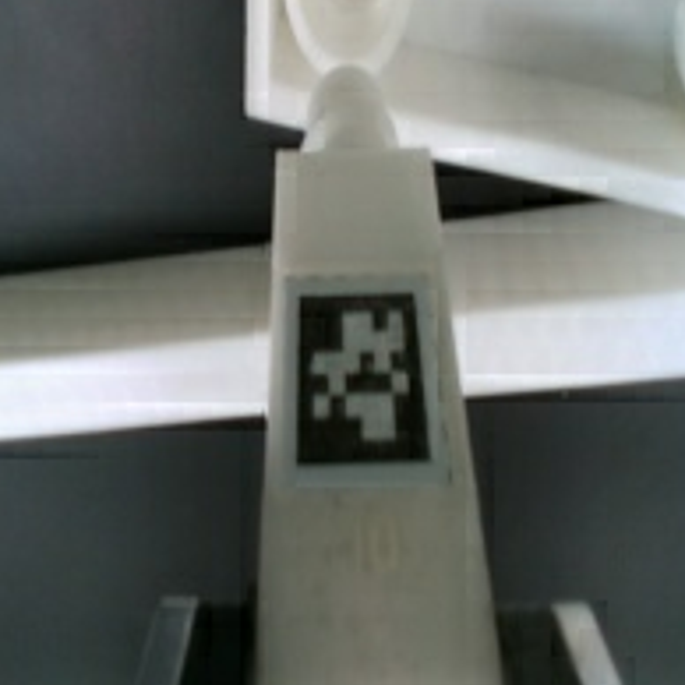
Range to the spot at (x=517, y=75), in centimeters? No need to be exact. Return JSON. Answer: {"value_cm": 17}
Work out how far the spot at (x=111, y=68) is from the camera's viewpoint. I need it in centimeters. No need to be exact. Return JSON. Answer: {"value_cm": 18}
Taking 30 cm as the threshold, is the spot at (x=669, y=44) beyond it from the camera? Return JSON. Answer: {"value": false}
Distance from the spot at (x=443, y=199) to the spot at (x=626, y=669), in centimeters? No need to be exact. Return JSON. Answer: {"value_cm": 20}
